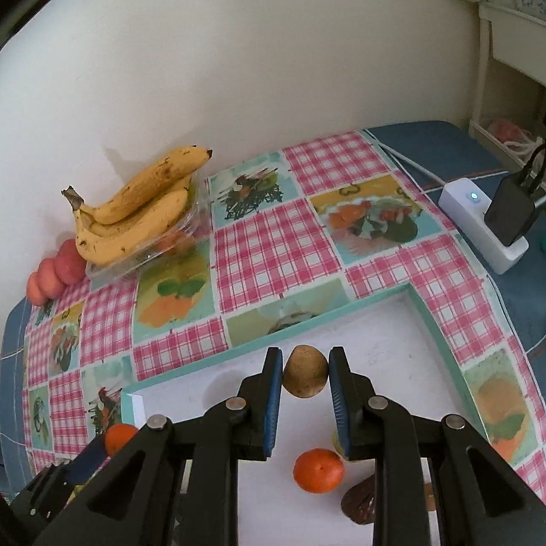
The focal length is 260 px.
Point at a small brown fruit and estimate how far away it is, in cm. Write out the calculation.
Position in the image: (305, 376)
Edge pixels: (298, 398), (315, 347)
Span in pixels = sqrt((315 - 298)^2 + (398 - 347)^2) = 54 px
Actual span: about 2.6 cm
Depth = focal length * actual span / span in pixels = 260 * 2.6 / 54 = 12.5 cm
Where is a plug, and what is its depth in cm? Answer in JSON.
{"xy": [511, 211], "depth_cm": 17.0}
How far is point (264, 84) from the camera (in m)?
0.273
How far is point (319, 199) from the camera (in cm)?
30.0
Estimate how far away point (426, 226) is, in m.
0.245
